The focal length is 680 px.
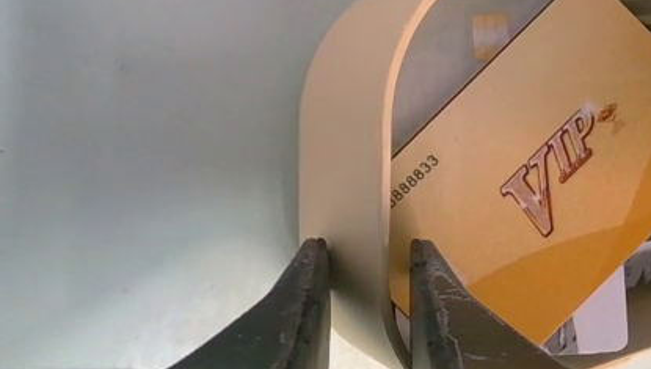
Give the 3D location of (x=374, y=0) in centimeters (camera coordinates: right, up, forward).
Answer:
(1.1, 4.0, 14.6)

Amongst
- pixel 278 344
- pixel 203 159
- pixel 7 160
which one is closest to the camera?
pixel 278 344

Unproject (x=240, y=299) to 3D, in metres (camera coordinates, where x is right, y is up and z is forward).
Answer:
(-0.020, -0.028, 0.166)

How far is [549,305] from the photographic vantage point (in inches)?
6.11

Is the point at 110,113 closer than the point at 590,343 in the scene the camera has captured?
Yes

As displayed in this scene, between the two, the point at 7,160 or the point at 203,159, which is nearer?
the point at 7,160

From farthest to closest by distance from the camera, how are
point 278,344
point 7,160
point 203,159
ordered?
point 203,159 → point 7,160 → point 278,344

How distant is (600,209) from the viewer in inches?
6.12

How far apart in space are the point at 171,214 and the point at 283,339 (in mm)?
72

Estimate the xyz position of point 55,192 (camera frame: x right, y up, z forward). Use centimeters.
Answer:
(-5.5, -0.2, 14.2)

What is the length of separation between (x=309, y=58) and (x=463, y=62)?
3.8cm

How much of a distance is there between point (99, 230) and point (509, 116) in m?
0.094

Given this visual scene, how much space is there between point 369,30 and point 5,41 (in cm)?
7.1

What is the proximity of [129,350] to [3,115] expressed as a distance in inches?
2.22

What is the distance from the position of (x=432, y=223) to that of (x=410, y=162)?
0.048 feet

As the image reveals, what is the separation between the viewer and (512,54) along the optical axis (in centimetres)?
15.3

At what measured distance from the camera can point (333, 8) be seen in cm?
17.1

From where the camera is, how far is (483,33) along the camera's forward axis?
0.162 meters

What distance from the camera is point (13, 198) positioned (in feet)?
0.455

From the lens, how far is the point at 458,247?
153 mm

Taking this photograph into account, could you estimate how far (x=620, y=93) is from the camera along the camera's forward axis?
0.503 ft

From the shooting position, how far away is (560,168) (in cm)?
15.4
